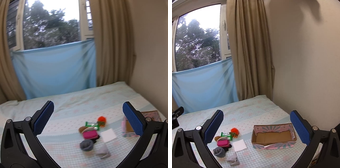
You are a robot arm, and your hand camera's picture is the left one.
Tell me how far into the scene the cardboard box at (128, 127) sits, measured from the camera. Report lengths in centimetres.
46.8 centimetres
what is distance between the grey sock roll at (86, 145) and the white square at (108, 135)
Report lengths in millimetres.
168 millimetres
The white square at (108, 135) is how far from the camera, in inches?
18.3 inches
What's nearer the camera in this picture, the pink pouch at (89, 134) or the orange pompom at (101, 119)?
the pink pouch
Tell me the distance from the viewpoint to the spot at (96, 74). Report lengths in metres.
1.072 metres
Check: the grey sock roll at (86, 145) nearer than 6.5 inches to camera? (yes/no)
no
